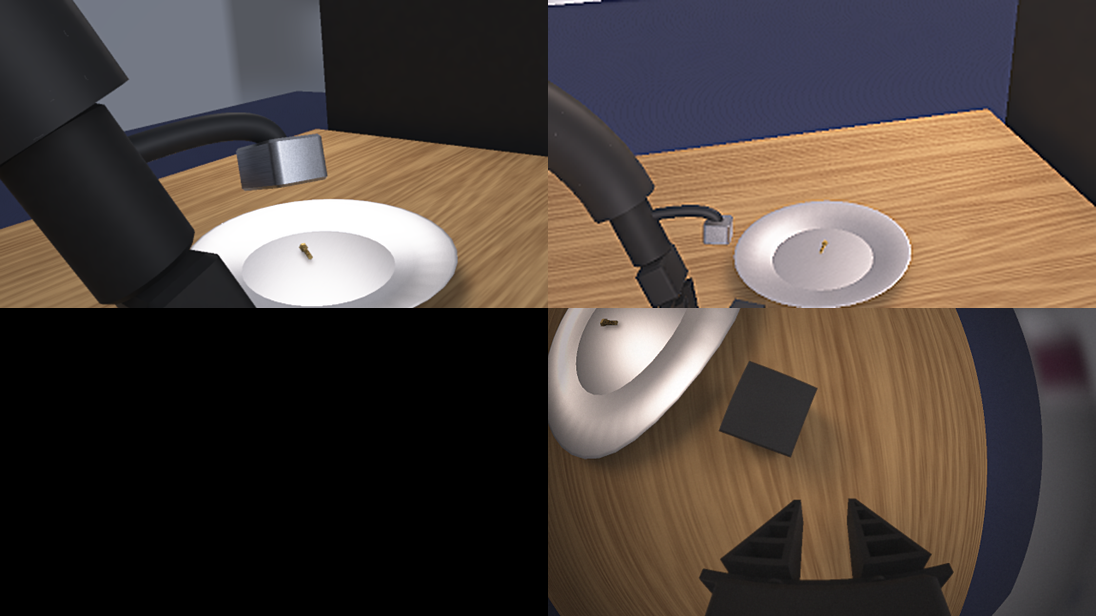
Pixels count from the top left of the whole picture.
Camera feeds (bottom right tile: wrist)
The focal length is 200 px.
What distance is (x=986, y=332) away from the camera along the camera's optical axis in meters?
1.261

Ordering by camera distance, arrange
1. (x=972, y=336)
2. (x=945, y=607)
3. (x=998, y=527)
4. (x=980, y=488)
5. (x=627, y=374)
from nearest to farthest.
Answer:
(x=945, y=607)
(x=627, y=374)
(x=980, y=488)
(x=972, y=336)
(x=998, y=527)

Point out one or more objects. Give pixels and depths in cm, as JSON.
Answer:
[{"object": "cube", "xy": [768, 409], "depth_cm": 10.1}]

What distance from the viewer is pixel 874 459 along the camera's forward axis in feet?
0.555

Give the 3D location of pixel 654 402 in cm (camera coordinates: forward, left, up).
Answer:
(10.1, 11.6, 4.1)

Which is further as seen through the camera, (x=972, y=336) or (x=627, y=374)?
(x=972, y=336)

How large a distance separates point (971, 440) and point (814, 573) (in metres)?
0.245

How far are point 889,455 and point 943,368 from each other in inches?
5.18

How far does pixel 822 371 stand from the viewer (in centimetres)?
14.9

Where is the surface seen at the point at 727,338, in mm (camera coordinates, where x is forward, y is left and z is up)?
(125, 74, 97)

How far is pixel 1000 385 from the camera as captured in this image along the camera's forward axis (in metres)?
1.347

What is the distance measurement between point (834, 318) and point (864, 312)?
3.5 cm

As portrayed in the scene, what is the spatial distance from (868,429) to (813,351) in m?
0.079

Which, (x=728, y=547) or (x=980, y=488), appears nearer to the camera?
(x=728, y=547)

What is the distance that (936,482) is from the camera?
0.641 feet

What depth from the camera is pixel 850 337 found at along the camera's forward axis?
15.3 centimetres

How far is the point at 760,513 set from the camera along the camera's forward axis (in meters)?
0.146

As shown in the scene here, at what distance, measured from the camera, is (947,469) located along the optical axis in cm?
19.9
